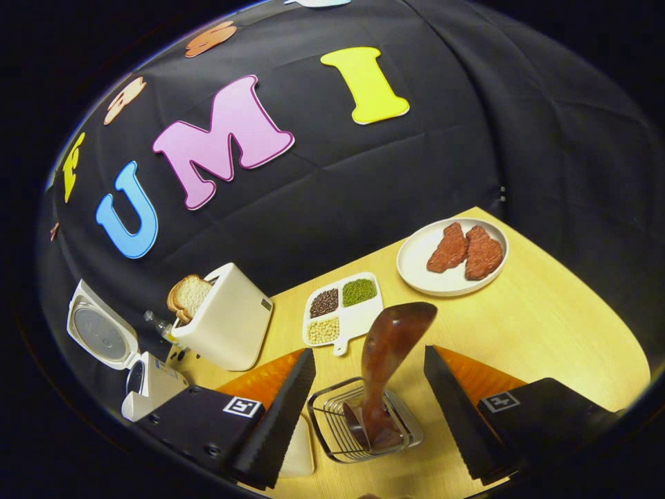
> Which is nearer to us in this shot, the white plate @ 420,263 or point 244,292?
The white plate @ 420,263 is nearer.
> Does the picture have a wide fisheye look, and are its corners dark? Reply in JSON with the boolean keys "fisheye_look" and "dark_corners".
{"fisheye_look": true, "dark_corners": true}
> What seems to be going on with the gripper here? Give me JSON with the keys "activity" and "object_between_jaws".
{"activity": "the open gripper seems to be reaching for or releasing an object standing in a wire basket", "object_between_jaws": "a glossy reddish-brown utensil-like object with a rounded upper end"}
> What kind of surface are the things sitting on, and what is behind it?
They are on a light wood-coloured tabletop with a black cloth backdrop decorated with colourful letters behind it.
